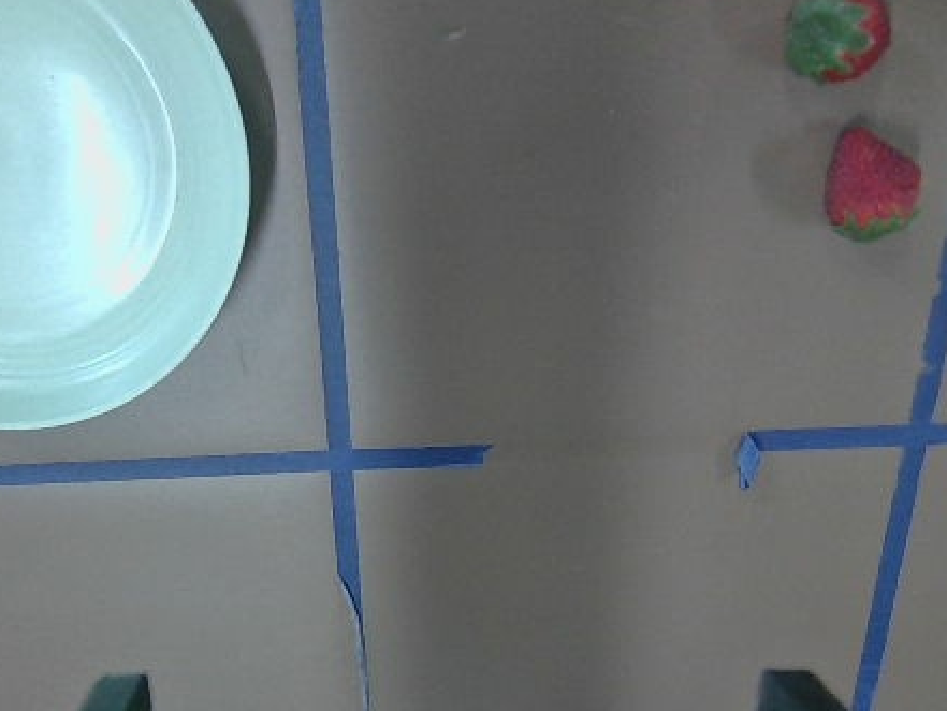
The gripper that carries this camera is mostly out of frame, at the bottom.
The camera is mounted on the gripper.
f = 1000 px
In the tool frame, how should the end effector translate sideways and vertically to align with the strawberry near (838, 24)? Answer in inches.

Shift 5.1 inches to the right and 5.4 inches up.

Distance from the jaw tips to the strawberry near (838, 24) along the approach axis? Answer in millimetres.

Around 196 millimetres to go.

